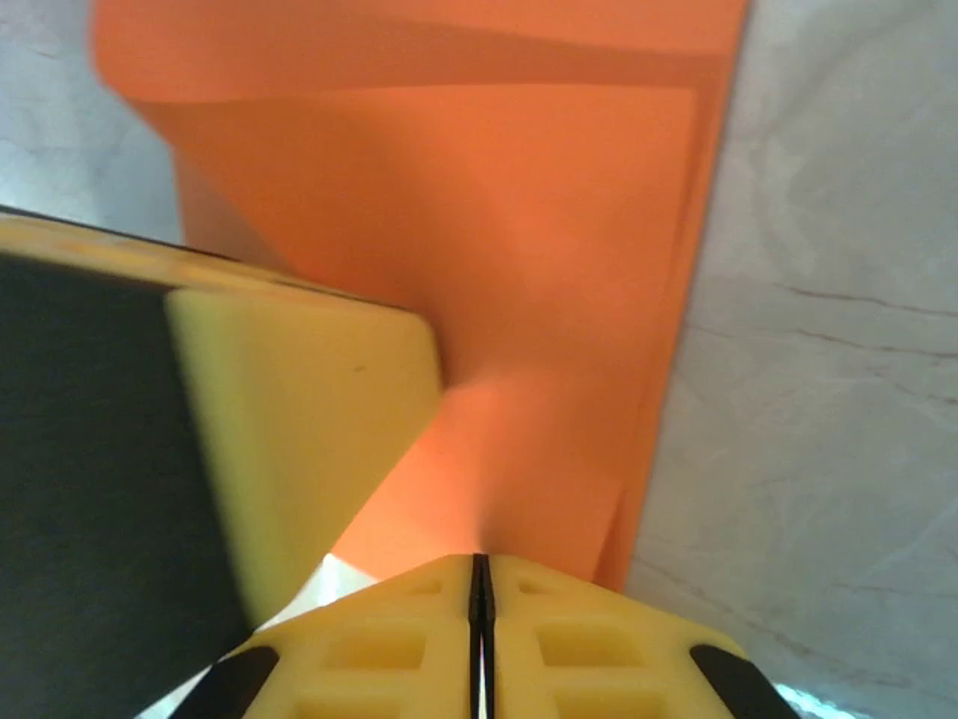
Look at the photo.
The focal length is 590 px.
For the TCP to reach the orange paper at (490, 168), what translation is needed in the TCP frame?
0.001 m to the right, then 0.062 m up, then 0.008 m forward
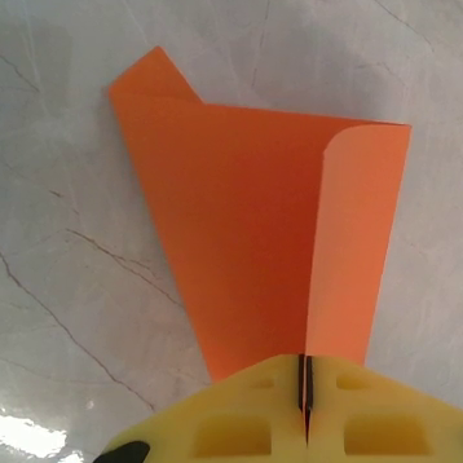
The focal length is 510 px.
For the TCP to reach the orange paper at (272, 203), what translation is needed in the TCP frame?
0.008 m to the left, then 0.017 m up, then 0.040 m forward
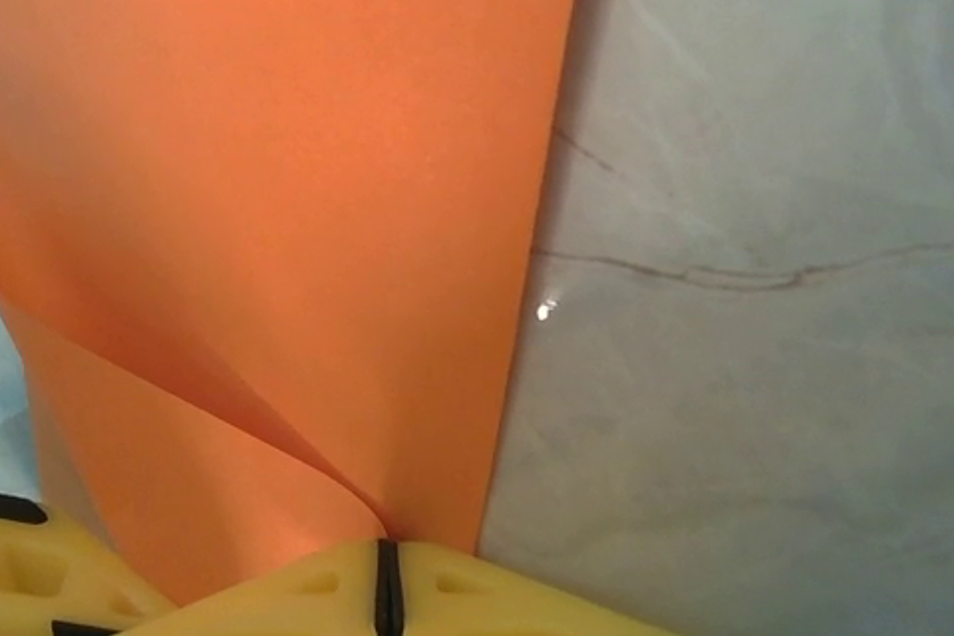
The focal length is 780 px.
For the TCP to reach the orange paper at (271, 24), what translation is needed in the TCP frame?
0.012 m to the left, then 0.062 m up, then 0.011 m forward
